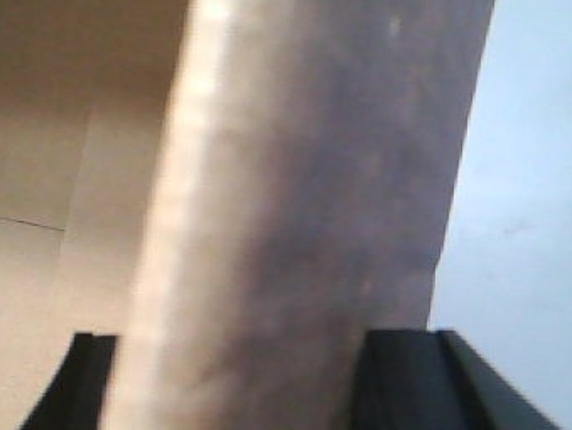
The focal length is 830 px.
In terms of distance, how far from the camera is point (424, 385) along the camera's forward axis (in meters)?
0.100

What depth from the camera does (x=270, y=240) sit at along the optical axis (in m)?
0.083

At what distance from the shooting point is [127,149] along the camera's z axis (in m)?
0.331

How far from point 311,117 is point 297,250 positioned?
1.4cm

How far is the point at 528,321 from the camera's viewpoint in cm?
111.2

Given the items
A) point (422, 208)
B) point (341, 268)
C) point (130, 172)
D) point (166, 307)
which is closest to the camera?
point (166, 307)

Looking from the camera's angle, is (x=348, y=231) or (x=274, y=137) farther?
(x=348, y=231)

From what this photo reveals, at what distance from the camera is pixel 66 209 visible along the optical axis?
33.7 cm

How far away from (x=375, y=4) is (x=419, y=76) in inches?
1.37

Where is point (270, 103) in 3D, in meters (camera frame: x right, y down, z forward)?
(-0.001, -0.011, 0.080)

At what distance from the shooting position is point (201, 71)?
0.076 metres

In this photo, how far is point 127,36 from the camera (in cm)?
33.1

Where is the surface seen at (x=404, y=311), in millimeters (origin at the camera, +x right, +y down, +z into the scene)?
(22, 18, 157)

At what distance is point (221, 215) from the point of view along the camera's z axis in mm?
76

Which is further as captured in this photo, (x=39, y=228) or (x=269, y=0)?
(x=39, y=228)

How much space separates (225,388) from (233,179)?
0.019 metres

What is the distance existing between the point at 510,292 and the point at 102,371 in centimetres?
106.8

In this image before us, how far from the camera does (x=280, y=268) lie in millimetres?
86

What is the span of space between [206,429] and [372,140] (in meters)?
0.051

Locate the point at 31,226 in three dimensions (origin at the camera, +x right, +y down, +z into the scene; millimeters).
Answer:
(-105, 5, 341)

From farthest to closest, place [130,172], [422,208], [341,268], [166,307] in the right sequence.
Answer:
[130,172]
[422,208]
[341,268]
[166,307]

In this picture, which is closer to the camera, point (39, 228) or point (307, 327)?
point (307, 327)

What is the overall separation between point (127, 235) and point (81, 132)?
48 mm
